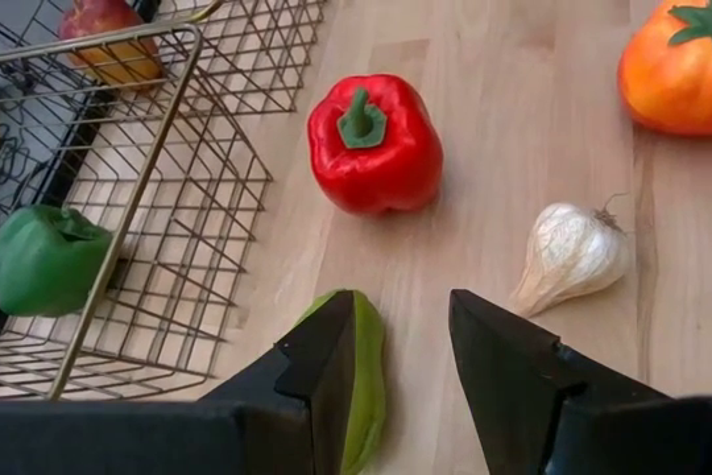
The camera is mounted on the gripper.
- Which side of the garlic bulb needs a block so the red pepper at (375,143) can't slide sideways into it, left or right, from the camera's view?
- Left.
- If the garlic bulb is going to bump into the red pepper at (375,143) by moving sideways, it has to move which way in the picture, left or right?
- Left.
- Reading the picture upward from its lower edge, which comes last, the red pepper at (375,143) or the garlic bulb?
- The red pepper.
